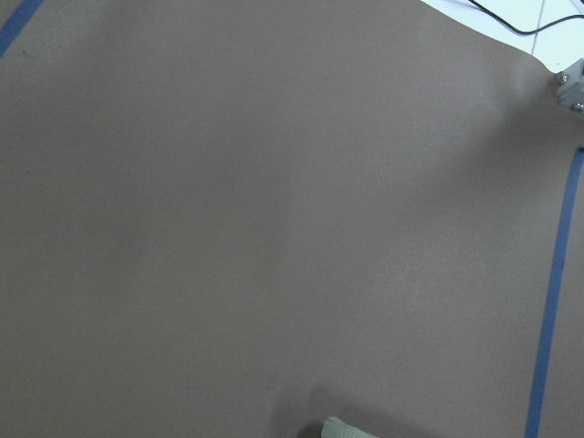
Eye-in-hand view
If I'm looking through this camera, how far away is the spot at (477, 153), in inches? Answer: 13.4 inches
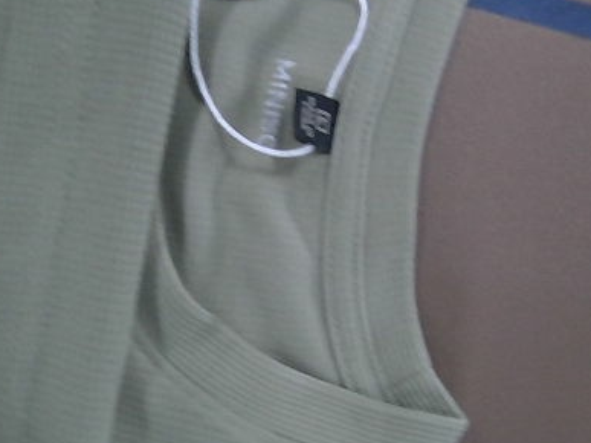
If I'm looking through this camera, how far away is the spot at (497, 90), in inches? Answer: 8.2 inches
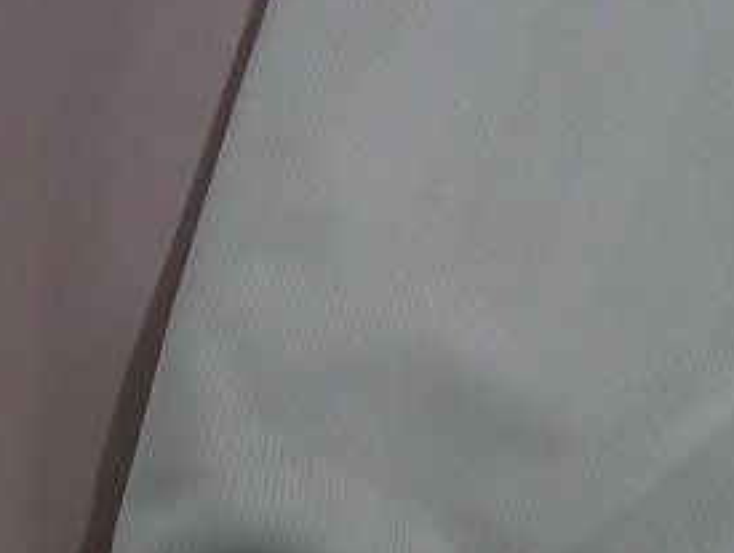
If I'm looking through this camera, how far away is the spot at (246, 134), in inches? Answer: 11.1 inches
